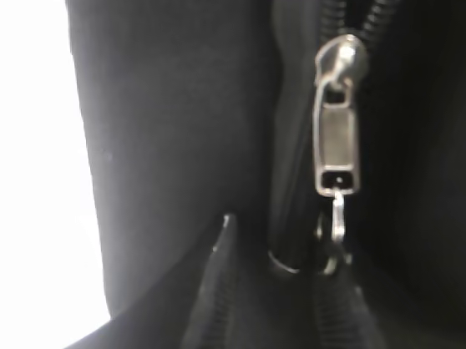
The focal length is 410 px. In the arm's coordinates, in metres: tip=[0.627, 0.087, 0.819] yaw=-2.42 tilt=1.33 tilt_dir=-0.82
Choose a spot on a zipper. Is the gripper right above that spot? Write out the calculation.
Zipper: at (336, 144)
Where the gripper would land: (275, 243)
Gap right in the picture ≈ 0.017 m
Gap up in the picture ≈ -0.007 m (measured parallel to the ground, though from here the point appears above the landing spot)
Picture right, in the arm's axes = (cos(yaw), sin(yaw)) = (cos(-2.42), sin(-2.42)) = (-0.751, -0.661)
Picture up, in the arm's axes = (-sin(yaw), cos(yaw)) = (0.661, -0.751)
Move = gap right × picture right + gap up × picture up = 0.017 × (-0.751, -0.661) + (-0.007) × (0.661, -0.751) = (-0.017, -0.006) m
Target = tip + move = (0.627, 0.087) + (-0.017, -0.006) = (0.610, 0.081) m
Distance to move = √((-0.017)² + (-0.006)²) = 0.018 m
Lined up (within 0.02 m)? 0.018 < 0.02, so yes
